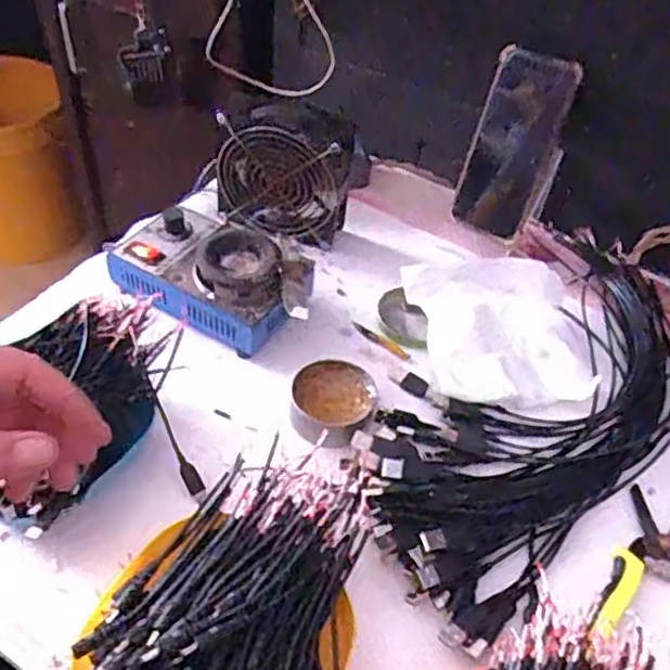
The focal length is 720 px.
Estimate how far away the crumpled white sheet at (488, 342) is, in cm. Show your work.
Edges: (401, 267), (592, 396)
True span ~ 19.4 cm
Span in pixels = sqrt((592 - 401)**2 + (396 - 267)**2) = 230 px
Depth = focal length * true span / span in pixels = 720 * 19.4 / 230 = 60.7 cm
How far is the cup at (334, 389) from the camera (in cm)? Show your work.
Edges: (291, 393), (376, 393)
True span ~ 6.5 cm
Span in pixels = 376 - 291 = 85 px
Depth = focal length * true span / span in pixels = 720 * 6.5 / 85 = 55.1 cm
